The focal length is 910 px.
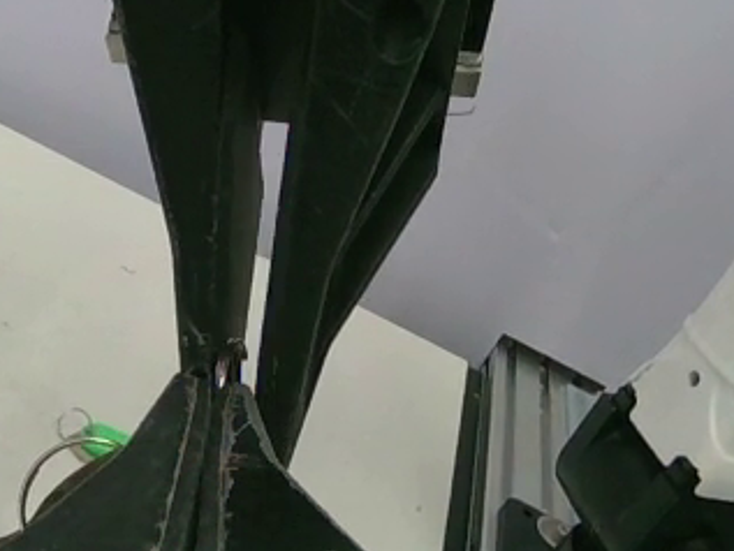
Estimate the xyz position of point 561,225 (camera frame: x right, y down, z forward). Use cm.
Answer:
(14.6, -3.8, 72.4)

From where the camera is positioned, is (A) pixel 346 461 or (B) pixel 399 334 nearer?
(A) pixel 346 461

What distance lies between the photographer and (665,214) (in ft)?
2.325

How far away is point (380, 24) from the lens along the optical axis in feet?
0.439

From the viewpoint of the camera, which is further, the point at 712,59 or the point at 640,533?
the point at 712,59

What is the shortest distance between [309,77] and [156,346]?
44.0cm

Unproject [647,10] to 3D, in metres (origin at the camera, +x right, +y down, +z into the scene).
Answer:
(0.188, -0.180, 0.652)

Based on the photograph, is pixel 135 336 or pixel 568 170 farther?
pixel 568 170

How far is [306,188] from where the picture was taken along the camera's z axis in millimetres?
143

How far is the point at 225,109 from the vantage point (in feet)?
0.464

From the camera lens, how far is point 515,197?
0.720 meters

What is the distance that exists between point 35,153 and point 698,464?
0.515 m

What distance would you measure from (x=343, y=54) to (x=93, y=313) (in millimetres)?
451

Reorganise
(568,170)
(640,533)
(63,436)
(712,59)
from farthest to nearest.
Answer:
1. (568,170)
2. (712,59)
3. (63,436)
4. (640,533)

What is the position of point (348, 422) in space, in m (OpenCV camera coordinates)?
(-0.013, 0.093, 0.581)

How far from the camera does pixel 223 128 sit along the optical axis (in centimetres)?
14.2

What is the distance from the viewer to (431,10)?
13.2 cm

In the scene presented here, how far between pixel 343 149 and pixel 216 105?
21 millimetres

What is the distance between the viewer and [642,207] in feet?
2.329

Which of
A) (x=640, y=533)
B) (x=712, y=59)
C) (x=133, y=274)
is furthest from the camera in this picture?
(x=712, y=59)

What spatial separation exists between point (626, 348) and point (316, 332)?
0.643 meters

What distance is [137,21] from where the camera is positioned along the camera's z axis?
13.6cm

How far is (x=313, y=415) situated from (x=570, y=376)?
29.1 cm
